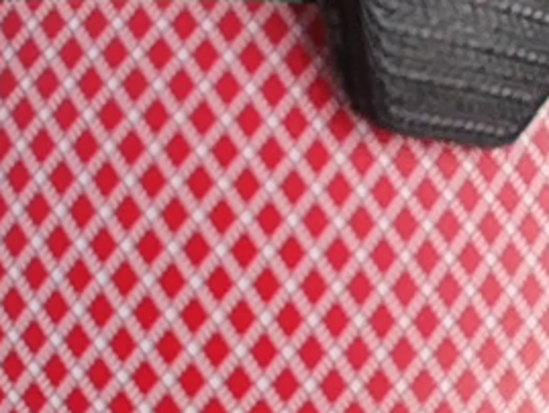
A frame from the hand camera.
Prompt: Could you tell me how far apart the point at 286,84 and the point at 537,76 really are? [mm] Roughly is fine.
Response: 21 millimeters

Prompt: How long would a straight line from the point at 98,209 to the point at 352,264 be? [mm] Roughly is fine.
Response: 21 millimeters

Prompt: What's the depth of the point at 115,223 in this frame? [mm] Roughly is fine.
Response: 55 millimeters

Prompt: What is the depth value of the point at 537,76? [mm] Roughly is fine.
Response: 55 millimeters

Prompt: If you measured straight from the point at 331,15 to the point at 184,60 with a ruler, what would you get? [mm] Roughly is fine.
Response: 13 millimeters

Prompt: Check whether the distance from the camera to the point at 184,60 exceeds 70 millimeters.
Response: No

Prompt: Say whether the point at 98,209 is located less than 22 millimeters from the camera that shot this.
Response: No

